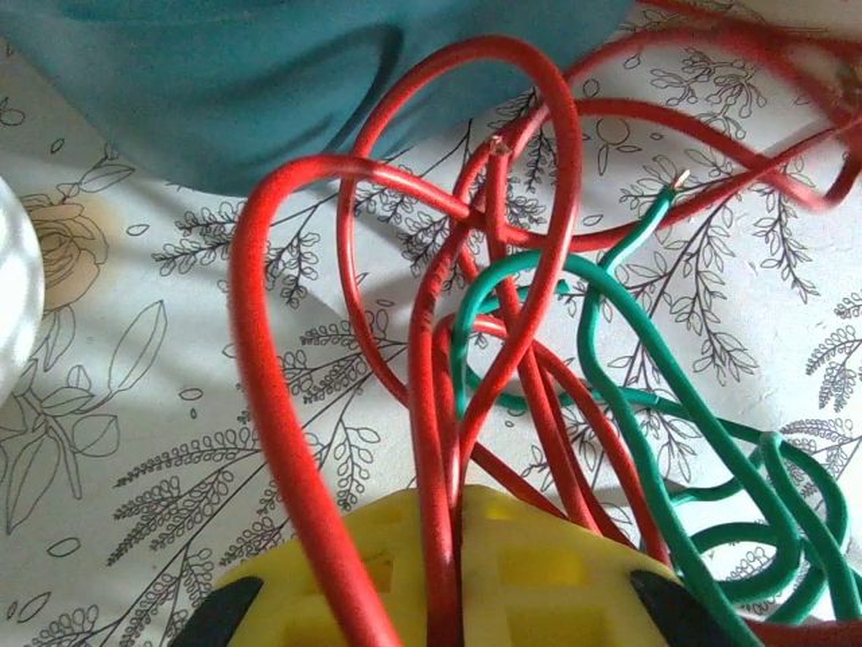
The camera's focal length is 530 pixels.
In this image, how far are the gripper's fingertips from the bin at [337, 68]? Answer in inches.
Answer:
3.1 inches
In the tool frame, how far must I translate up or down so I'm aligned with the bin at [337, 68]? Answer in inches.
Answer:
up: 2.8 inches
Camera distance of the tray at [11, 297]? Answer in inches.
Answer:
3.6 inches
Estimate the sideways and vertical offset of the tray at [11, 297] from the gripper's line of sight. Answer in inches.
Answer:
left: 3.0 inches, then up: 1.4 inches
